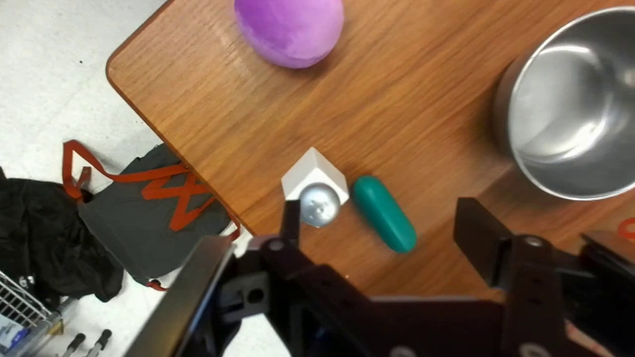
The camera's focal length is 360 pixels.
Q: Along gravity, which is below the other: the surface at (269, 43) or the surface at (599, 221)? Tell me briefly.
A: It's the surface at (599, 221).
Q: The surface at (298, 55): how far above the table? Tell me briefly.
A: Its height is 5 centimetres.
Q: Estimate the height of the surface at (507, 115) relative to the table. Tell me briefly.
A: It's 4 centimetres up.
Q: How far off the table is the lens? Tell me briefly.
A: The camera is at 27 centimetres.
